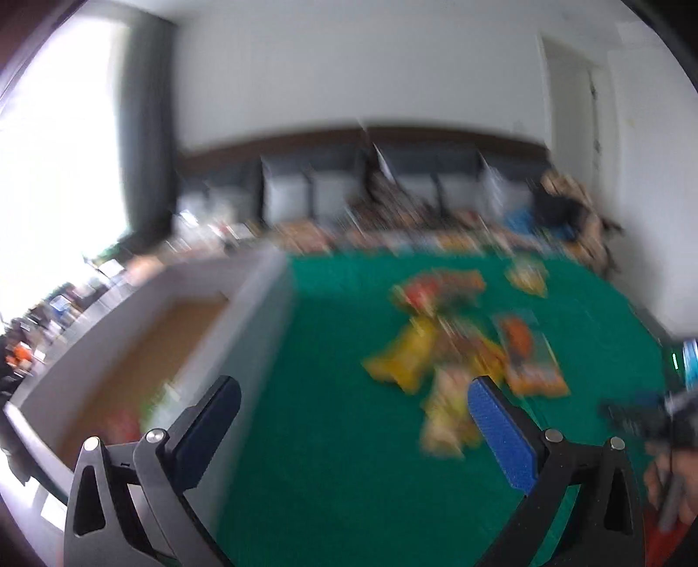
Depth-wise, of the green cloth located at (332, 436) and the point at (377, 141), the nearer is the green cloth located at (332, 436).
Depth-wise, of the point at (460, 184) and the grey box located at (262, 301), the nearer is the grey box located at (262, 301).
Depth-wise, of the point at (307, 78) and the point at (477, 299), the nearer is the point at (477, 299).
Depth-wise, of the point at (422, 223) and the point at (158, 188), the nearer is the point at (422, 223).
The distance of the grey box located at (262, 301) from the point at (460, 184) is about 1.3 m.
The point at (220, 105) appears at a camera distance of 1.3 m.
